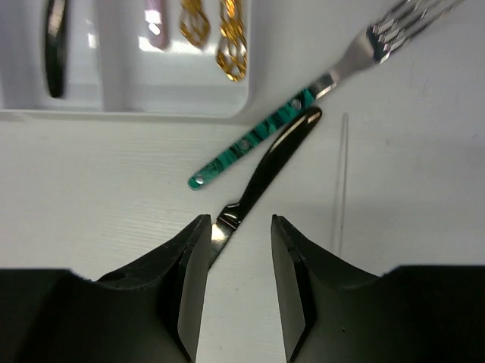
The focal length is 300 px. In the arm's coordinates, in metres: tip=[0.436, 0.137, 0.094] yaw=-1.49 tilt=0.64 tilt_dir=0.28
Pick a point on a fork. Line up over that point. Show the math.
Fork: pixel (410, 17)
Spot straight below the gripper: (258, 180)
Gap right in the image ≈ 0.099 m
Gap up in the image ≈ 0.111 m
Image right, in the arm's axes = (cos(yaw), sin(yaw)) = (cos(-1.49), sin(-1.49)) = (0.081, -0.997)
Image up, in the arm's axes = (-sin(yaw), cos(yaw)) = (0.997, 0.081)
Move = gap right · image right + gap up · image up = 0.099 · (0.081, -0.997) + 0.111 · (0.997, 0.081) = (0.119, -0.090) m
Target = tip + move = (0.436, 0.137) + (0.119, -0.090) = (0.555, 0.047) m
Length of the move = √(0.119² + (-0.090)²) = 0.149 m
Lined up before the move (within 0.02 m)? 0.149 ≥ 0.02, so no
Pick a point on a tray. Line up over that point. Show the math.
Tray: pixel (120, 75)
Spot straight below the gripper: (258, 180)
Gap right in the image ≈ -0.105 m
Gap up in the image ≈ 0.081 m
Image right, in the arm's axes = (cos(yaw), sin(yaw)) = (cos(-1.49), sin(-1.49)) = (0.081, -0.997)
Image up, in the arm's axes = (-sin(yaw), cos(yaw)) = (0.997, 0.081)
Move = gap right · image right + gap up · image up = -0.105 · (0.081, -0.997) + 0.081 · (0.997, 0.081) = (0.072, 0.111) m
Target = tip + move = (0.436, 0.137) + (0.072, 0.111) = (0.508, 0.248) m
Length of the move = √(0.072² + 0.111²) = 0.132 m
Lined up before the move (within 0.02 m)? 0.132 ≥ 0.02, so no
